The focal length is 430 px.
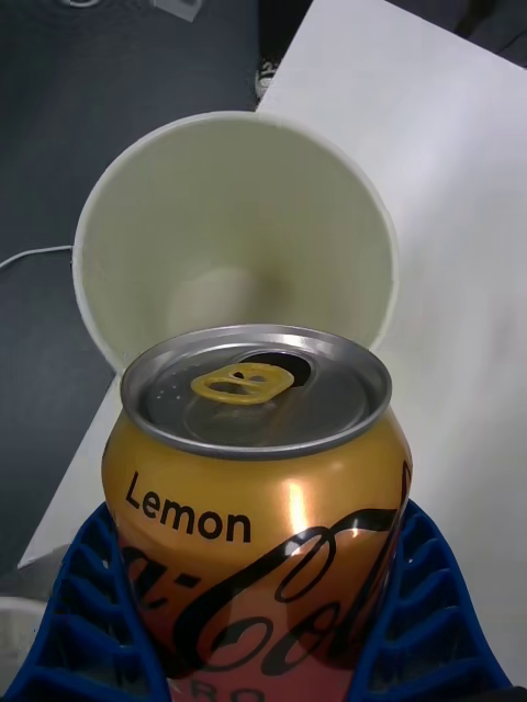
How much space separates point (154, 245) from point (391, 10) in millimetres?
551

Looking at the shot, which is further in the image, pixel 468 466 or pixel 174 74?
pixel 174 74

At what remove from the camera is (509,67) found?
0.624 m

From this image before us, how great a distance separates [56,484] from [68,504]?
2.622ft

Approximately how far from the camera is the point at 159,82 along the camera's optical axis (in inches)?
55.76

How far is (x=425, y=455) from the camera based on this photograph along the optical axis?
1.658 feet

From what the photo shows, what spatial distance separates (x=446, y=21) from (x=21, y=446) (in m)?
2.038

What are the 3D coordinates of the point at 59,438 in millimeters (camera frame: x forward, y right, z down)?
(1173, -552, 232)

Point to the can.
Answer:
(259, 493)

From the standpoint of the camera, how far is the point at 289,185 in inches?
13.48

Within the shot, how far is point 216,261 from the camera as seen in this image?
0.478 meters

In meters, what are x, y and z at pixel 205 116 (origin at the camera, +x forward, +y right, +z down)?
(0.289, -0.038, -0.160)

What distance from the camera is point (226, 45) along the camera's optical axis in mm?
1472

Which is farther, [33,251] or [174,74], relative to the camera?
[174,74]

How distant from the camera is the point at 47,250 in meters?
1.269

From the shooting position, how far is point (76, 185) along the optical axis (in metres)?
1.315

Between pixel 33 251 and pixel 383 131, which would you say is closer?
pixel 383 131

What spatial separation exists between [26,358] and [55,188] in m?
0.529
